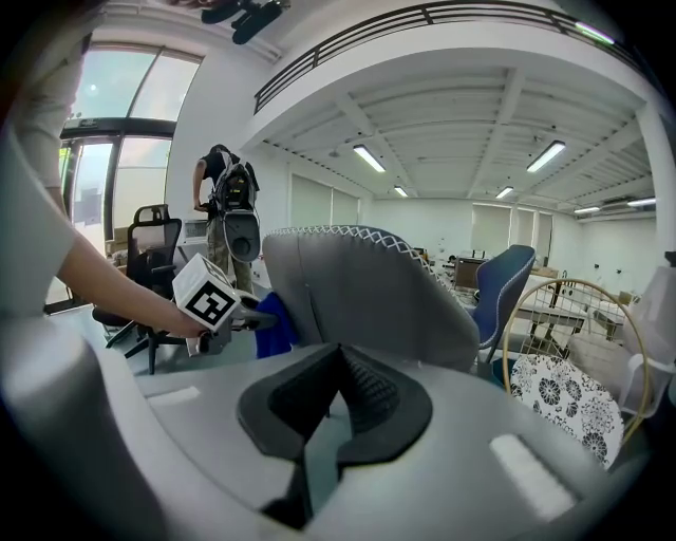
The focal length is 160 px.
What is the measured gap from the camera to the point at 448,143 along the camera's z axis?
2.096 meters

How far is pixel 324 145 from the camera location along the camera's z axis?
272.4 centimetres

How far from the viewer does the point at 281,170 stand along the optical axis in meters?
3.001

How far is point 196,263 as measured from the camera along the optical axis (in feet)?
0.583

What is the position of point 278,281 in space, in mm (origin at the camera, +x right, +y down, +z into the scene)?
(-119, 26, 290)

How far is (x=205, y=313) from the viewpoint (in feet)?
0.559

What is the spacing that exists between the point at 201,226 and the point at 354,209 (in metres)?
5.117

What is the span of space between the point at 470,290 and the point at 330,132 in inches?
164.49

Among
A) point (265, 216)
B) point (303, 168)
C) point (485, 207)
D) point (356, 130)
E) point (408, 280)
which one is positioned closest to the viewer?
point (408, 280)

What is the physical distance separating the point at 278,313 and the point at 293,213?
371.9 centimetres

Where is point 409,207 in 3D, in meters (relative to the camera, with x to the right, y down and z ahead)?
(2.384, -2.114, 5.131)

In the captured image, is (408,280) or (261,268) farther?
(261,268)

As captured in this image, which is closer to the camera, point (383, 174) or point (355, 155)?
point (355, 155)

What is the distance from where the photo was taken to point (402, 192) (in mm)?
4530

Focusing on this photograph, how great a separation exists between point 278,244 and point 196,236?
79.82 inches

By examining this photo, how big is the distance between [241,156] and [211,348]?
3.338 meters

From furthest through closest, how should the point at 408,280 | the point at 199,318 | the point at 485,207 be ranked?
1. the point at 485,207
2. the point at 199,318
3. the point at 408,280

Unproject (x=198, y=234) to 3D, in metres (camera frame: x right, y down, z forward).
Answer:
(-1.657, -0.395, 1.464)

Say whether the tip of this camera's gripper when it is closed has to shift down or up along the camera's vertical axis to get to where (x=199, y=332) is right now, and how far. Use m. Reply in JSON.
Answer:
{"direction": "down", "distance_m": 0.047}

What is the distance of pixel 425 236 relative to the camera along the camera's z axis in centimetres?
502.7

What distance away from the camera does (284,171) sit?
307.3cm

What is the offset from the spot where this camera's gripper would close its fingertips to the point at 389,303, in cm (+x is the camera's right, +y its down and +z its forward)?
(5.4, -1.8, 4.4)

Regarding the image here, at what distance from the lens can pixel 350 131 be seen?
7.295 ft

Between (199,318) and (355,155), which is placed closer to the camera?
(199,318)

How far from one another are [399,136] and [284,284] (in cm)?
326.2

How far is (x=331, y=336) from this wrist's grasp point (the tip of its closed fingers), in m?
0.142

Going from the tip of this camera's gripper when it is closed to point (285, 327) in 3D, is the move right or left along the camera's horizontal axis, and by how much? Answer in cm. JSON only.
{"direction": "left", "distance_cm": 11.0}
